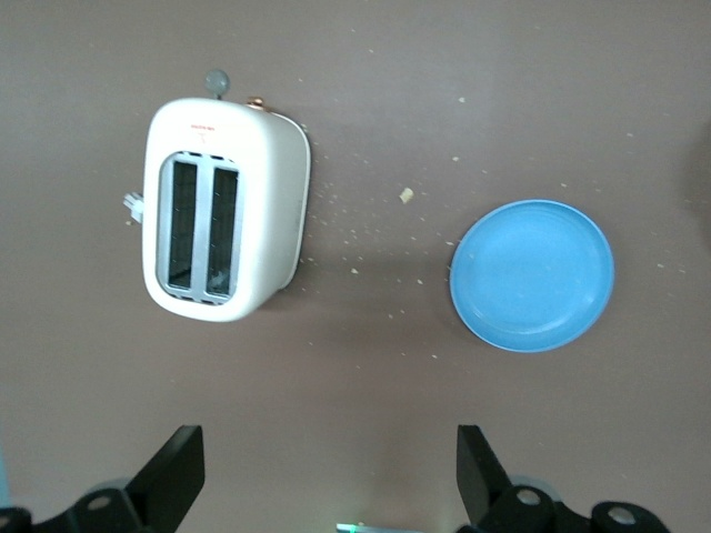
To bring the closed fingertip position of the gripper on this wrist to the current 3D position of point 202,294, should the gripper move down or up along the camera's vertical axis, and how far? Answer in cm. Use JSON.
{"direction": "up", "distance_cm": 3.8}

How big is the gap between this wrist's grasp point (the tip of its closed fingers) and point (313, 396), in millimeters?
495

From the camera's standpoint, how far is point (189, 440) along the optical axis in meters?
0.14

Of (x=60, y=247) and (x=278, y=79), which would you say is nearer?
(x=278, y=79)

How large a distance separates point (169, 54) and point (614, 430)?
0.79 metres

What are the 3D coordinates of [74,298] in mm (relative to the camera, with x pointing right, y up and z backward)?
(-428, -41, -643)

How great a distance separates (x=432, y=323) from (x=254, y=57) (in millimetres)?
415

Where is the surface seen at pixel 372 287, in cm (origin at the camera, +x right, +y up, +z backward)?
(1.8, -2.2, -58.9)

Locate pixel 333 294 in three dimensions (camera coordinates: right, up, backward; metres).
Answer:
(-0.035, -0.033, -0.598)

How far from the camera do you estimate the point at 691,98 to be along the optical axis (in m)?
0.49

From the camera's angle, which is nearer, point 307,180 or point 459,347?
point 307,180

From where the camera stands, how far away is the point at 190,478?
140 millimetres

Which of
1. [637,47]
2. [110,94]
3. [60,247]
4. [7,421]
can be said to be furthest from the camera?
[7,421]

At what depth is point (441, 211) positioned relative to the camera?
555 mm

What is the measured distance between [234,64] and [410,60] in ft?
0.72

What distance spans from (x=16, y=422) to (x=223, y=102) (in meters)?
0.68

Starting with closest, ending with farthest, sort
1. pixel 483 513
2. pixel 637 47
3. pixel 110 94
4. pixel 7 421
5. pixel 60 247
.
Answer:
pixel 483 513 < pixel 637 47 < pixel 110 94 < pixel 60 247 < pixel 7 421

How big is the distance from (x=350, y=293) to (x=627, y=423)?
0.43m

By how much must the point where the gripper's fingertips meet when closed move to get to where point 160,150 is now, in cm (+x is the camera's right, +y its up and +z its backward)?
(-17.9, 17.7, -24.3)

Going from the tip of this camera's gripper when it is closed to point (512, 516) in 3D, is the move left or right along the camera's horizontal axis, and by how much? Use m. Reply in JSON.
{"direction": "right", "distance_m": 0.045}

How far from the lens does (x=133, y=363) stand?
0.66m

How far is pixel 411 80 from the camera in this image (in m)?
0.52

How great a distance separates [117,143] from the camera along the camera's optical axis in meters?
0.58

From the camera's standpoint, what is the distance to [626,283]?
0.55 m

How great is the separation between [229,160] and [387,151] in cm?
21.5

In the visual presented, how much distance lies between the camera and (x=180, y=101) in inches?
15.84

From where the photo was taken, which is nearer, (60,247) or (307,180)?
(307,180)
